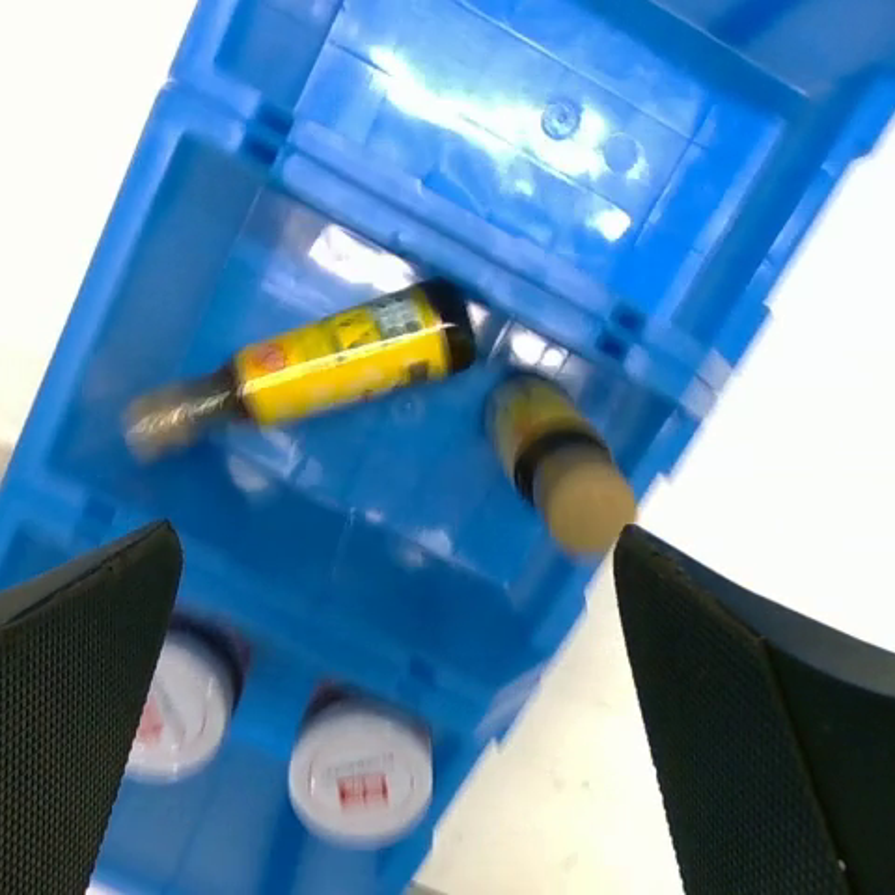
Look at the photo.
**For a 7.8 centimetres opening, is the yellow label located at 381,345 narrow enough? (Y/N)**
Y.

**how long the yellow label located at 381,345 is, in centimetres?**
9.0

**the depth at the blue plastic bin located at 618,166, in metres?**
0.339

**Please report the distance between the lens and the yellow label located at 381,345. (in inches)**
12.1

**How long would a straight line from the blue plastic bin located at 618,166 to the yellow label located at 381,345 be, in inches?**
5.7

